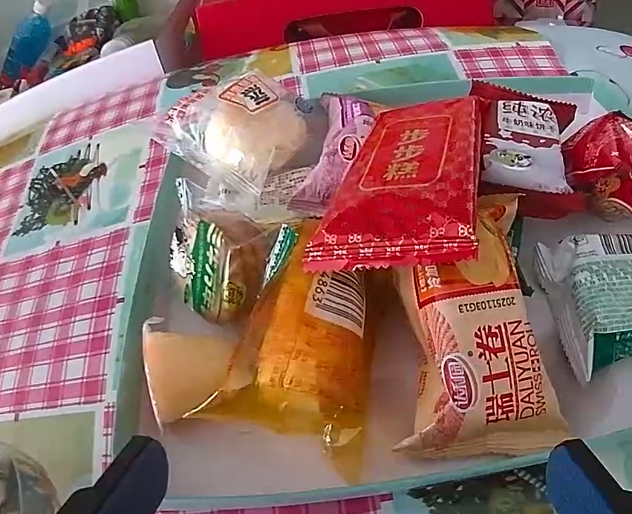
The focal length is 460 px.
### Would you say the surface at (357, 243) lies more than 10 in from where the camera is? (Y/N)
N

### From this vantage point, how far off is the surface at (388, 457) in inches? A rough figure will do. Digits only.
6

### What's the depth to the surface at (290, 500) in inches? A rough figure will do. Digits only.
6

### checking depth order, the surface at (195, 278) or the surface at (607, 503) nearer the camera?
surface at (607, 503)

### Depth estimate for the surface at (33, 211), please. Report lengths in inches. A rough figure will do. Digits only.
12

### From this vantage point, how far off is the surface at (330, 380) in inches? A rough figure will do. Digits only.
6

